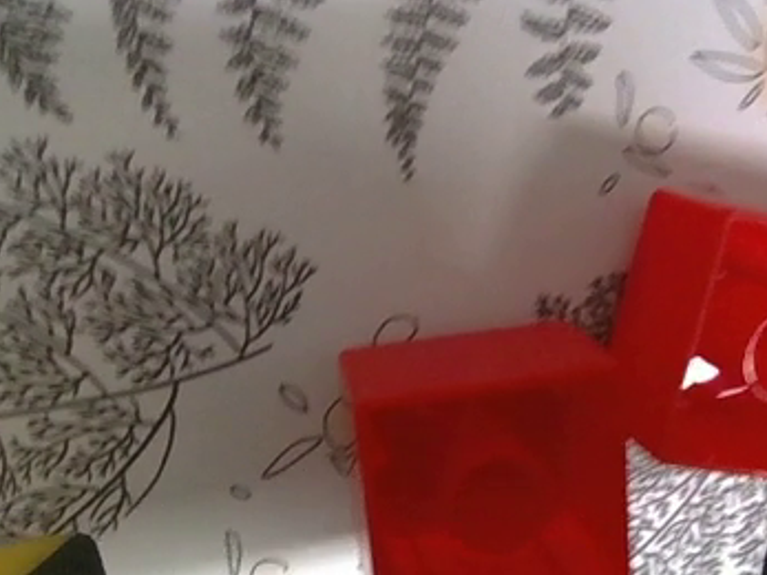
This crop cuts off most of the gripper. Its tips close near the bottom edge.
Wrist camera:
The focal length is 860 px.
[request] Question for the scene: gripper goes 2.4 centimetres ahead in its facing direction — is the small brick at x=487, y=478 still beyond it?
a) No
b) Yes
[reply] a) No
